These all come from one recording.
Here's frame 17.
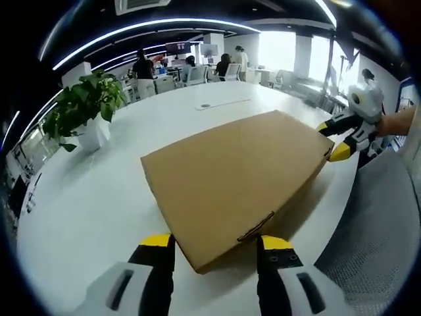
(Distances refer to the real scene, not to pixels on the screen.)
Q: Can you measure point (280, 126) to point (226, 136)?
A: They're about 10.4cm apart.
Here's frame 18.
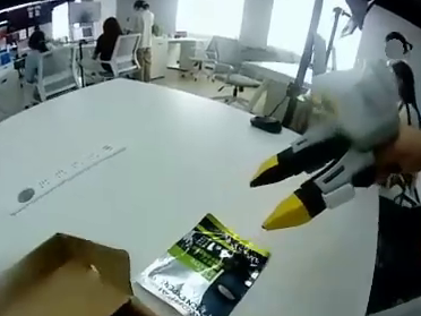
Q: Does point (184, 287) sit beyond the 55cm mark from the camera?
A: no
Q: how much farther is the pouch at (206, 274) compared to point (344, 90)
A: Approximately 9.4cm.
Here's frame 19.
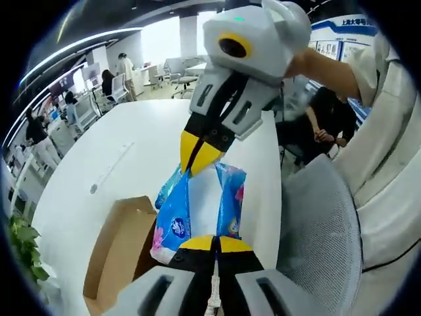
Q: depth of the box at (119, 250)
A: It's 20.8cm away.
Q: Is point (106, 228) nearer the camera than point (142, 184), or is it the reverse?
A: Closer: point (106, 228)
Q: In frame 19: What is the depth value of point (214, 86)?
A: I'd estimate 12.0cm.
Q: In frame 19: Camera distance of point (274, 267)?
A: 23.5cm or so.
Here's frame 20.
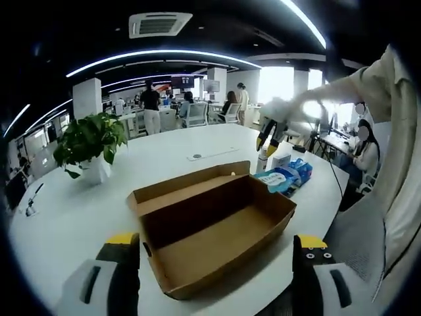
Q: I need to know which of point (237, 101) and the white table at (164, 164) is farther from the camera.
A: The farther one is point (237, 101).
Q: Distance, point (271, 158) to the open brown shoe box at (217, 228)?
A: Best guess: 49.4cm.
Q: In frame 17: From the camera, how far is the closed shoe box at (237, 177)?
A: Its depth is about 13.4cm.
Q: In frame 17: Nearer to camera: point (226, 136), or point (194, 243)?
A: Point (194, 243), it seems.
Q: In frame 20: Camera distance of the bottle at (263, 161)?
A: Roughly 46.3cm from the viewpoint.
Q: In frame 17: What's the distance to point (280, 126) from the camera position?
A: That's 21.1cm.
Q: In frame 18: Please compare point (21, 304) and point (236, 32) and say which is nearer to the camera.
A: It looks like point (21, 304) is nearer.
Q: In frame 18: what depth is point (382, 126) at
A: That's 17.2cm.
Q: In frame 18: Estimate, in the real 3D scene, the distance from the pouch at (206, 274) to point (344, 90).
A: 26.5cm
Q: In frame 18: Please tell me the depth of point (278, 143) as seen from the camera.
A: Maybe 65.3cm.
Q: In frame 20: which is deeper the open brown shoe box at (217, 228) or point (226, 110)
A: Point (226, 110) is more distant.
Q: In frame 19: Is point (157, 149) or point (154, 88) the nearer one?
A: Point (157, 149) is closest.
